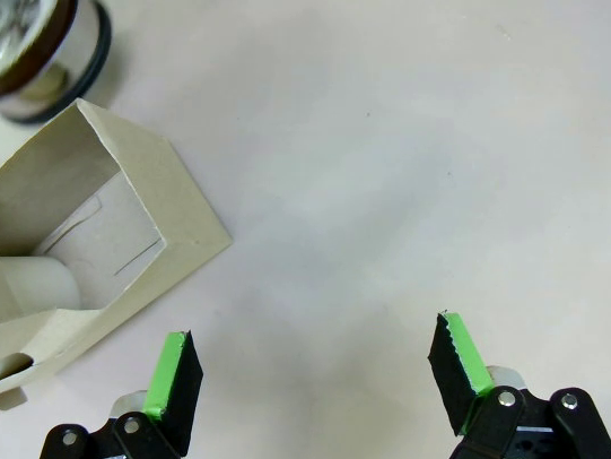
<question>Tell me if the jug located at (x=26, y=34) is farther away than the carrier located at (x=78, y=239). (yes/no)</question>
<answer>No</answer>
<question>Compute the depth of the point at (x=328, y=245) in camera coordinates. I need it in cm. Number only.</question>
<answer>23.9</answer>
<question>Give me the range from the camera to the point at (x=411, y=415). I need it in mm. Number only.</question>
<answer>227</answer>
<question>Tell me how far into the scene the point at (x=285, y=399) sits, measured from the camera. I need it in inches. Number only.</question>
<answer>9.3</answer>
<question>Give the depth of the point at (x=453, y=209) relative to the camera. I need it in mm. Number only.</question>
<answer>232</answer>
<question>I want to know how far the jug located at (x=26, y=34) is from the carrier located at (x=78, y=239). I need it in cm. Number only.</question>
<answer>15.0</answer>
